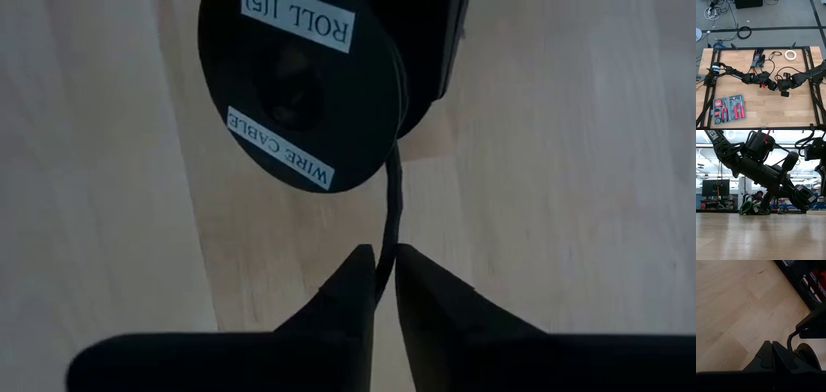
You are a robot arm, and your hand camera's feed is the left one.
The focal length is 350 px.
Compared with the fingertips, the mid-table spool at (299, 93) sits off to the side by 1.0 in left.
